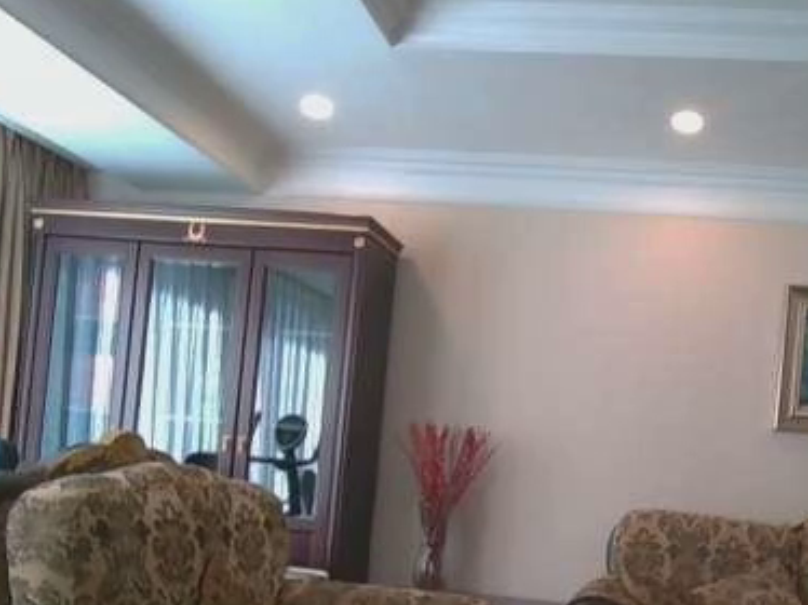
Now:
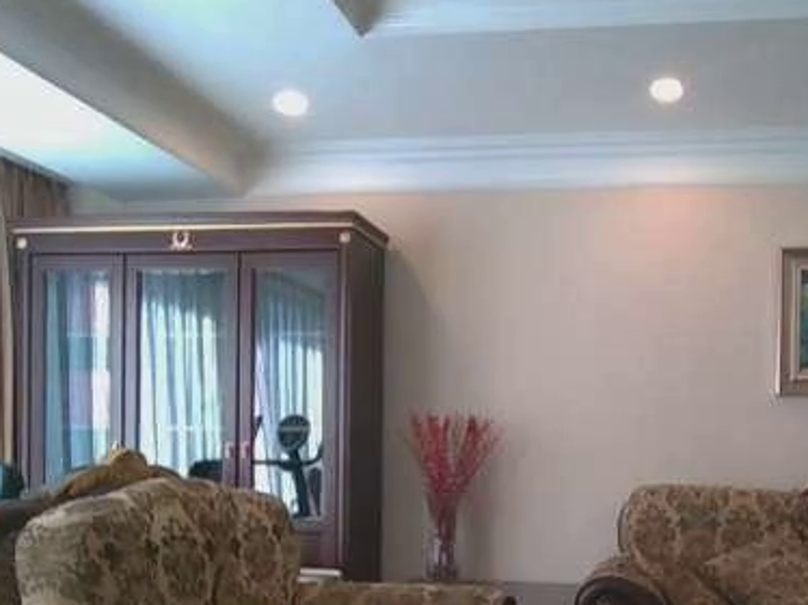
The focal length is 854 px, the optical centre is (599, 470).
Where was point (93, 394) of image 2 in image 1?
[96, 377]
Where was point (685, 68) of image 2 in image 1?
[707, 102]
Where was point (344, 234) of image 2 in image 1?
[359, 239]
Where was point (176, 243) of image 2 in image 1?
[191, 234]
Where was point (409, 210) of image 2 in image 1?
[425, 220]
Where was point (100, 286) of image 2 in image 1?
[112, 271]
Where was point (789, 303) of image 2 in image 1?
[793, 340]
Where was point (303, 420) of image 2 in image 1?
[302, 420]
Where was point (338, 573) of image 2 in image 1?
[324, 573]
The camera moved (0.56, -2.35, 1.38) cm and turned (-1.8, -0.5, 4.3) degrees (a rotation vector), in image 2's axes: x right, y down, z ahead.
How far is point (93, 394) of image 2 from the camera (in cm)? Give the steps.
Match in image 1: (96, 377)
Lens distortion: small
Without the rotation = (96, 377) rotated by (1.8, 0.5, -4.3) degrees = (98, 388)
Shift in y = 388 − 394 = -6 px, too small to triangulate
Estimated depth ≈ 362.7 cm
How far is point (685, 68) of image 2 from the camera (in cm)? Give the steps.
Match in image 1: (707, 102)
Lens distortion: small
Without the rotation = (707, 102) rotated by (1.8, 0.5, -4.3) degrees = (687, 62)
Shift in y = 62 − 68 = -6 px, too small to triangulate
Estimated depth ≈ 309.4 cm
